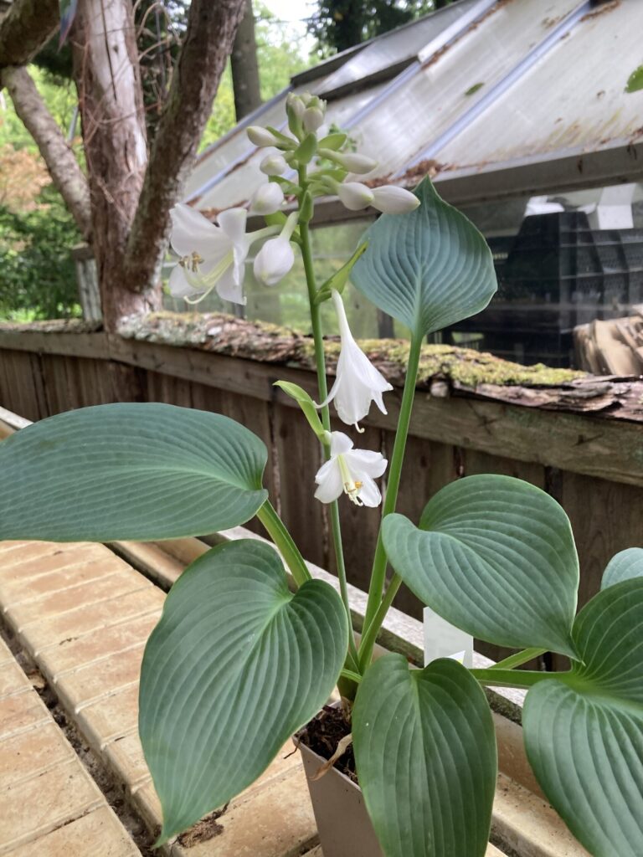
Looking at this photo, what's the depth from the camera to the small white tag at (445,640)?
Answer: ~20.6 in
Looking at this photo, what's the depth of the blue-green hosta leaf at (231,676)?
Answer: ~15.7 in
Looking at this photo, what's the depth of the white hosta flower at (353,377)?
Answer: ~17.6 in
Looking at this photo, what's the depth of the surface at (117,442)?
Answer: ~17.9 in
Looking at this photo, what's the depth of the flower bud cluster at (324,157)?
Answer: ~18.1 in
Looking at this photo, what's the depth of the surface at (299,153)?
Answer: ~17.8 in
